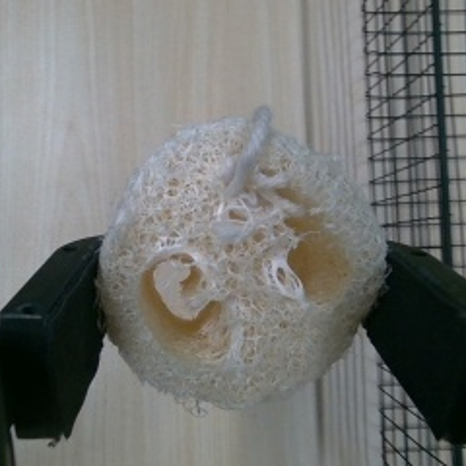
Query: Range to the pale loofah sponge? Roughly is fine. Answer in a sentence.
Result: The camera is 7 cm from the pale loofah sponge.
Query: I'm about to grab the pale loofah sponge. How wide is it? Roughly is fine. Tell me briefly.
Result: Roughly 5 cm.
